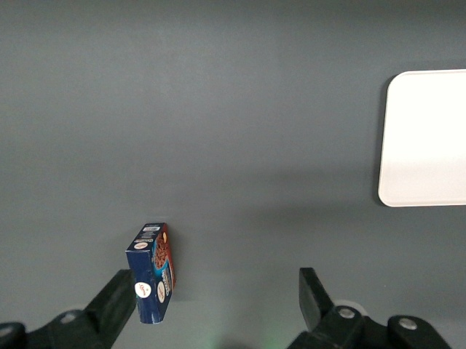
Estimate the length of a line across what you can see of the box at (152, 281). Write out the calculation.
Real span ~ 18.7 cm
Edges: (144, 225), (159, 322)
Span in pixels = sqrt((159 - 144)**2 + (322 - 225)**2) = 98 px
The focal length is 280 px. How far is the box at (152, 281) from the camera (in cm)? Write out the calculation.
Distance from the camera = focal length * real span / span in pixels = 280 * 18.7 / 98 = 53.4 cm
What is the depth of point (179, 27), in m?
0.50
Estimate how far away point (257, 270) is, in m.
0.63
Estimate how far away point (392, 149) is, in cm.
56.1
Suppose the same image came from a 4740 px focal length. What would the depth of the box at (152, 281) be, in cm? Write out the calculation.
Distance from the camera = focal length * real span / span in pixels = 4740 * 18.7 / 98 = 904.5 cm
